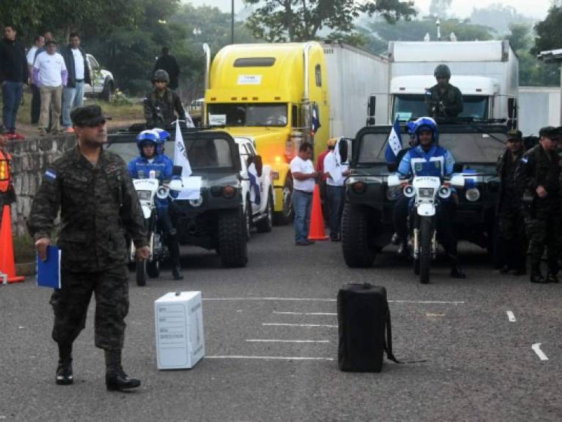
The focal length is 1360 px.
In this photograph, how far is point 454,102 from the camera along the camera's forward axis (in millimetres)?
20091

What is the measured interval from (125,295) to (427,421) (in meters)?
2.31

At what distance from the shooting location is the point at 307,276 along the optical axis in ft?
53.4

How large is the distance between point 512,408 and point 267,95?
56.5ft

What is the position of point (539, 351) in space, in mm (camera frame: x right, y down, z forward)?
(2065, 1120, 10876)

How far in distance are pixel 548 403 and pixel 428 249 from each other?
6.44 meters

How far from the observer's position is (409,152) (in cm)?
1589

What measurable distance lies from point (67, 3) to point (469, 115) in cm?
1122

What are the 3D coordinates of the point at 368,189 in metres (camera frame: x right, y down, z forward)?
(1.08, -0.26, 16.68)

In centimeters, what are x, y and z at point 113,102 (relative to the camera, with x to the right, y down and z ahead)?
(-524, -339, 4254)

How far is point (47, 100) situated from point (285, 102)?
441 centimetres

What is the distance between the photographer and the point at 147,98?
1973 centimetres

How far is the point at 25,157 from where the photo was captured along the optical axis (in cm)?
2119

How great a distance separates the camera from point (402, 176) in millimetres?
15959

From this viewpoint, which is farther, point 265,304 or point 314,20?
point 314,20

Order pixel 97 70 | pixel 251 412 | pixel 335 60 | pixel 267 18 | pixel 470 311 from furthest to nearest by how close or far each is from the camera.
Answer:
pixel 267 18
pixel 97 70
pixel 335 60
pixel 470 311
pixel 251 412

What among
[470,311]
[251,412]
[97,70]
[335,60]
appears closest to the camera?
[251,412]

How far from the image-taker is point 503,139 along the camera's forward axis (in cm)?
1793

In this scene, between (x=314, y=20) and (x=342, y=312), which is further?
(x=314, y=20)

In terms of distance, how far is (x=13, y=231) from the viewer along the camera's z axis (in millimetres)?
20060

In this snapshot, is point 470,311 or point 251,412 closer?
point 251,412

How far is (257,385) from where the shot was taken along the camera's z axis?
9.39m

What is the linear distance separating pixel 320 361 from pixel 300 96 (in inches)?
647
